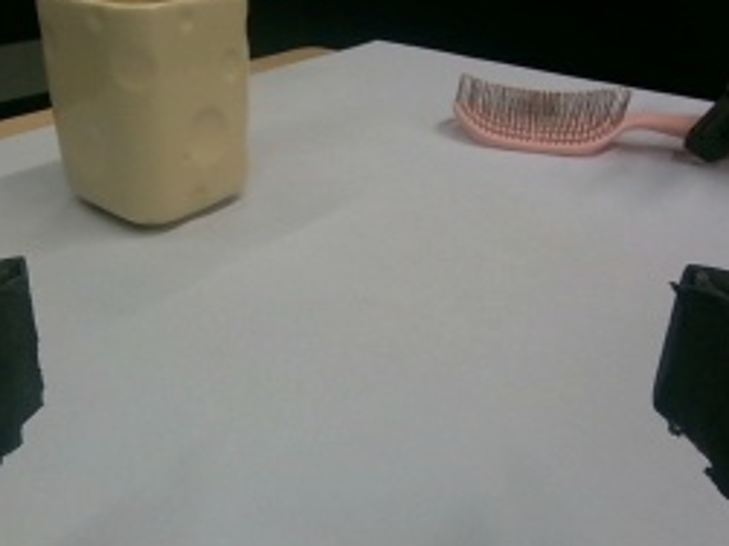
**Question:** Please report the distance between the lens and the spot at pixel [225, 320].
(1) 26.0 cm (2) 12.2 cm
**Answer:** 1

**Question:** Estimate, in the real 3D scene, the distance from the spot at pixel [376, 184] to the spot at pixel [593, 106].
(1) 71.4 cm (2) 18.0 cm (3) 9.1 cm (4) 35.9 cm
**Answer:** 2

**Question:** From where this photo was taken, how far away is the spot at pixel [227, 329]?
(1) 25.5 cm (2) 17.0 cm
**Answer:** 1

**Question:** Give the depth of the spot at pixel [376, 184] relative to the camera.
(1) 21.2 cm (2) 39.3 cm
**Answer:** 2

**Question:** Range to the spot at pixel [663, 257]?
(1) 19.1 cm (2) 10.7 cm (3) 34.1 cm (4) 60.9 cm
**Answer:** 3

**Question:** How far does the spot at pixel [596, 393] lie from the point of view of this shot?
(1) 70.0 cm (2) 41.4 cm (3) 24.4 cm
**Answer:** 3

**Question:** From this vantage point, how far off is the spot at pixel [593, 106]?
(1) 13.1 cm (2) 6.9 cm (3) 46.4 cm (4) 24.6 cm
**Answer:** 3

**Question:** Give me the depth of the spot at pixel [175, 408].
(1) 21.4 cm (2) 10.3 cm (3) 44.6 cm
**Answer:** 1

